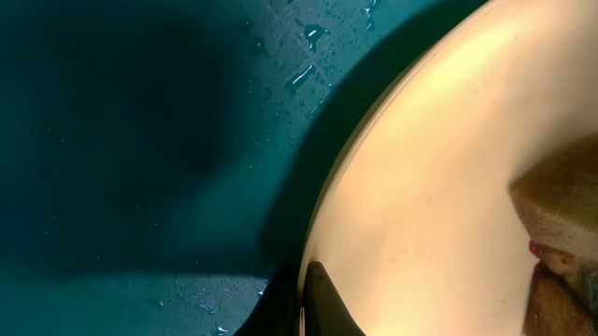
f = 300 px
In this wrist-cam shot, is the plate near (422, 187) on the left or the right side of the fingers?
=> right
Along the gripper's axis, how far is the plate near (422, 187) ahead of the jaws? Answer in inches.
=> 0.7 in
